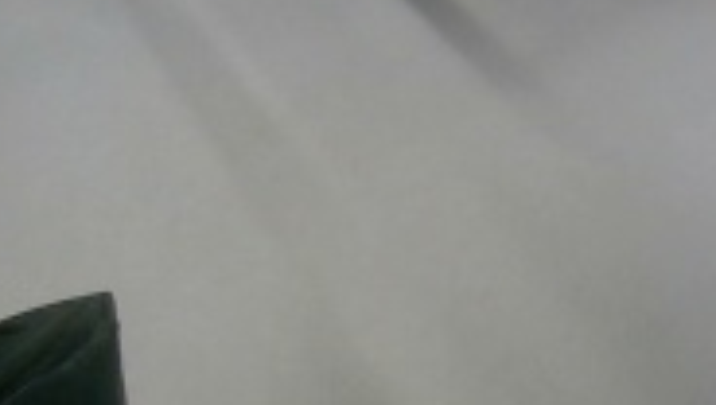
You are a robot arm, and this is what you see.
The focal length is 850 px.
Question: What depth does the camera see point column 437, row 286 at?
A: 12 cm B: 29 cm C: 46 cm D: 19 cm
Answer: D

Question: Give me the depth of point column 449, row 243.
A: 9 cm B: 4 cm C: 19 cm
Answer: C

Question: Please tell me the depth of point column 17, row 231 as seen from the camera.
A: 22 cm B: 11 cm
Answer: A

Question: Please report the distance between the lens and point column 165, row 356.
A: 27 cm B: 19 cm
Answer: B

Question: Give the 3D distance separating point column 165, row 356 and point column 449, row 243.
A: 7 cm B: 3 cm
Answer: A

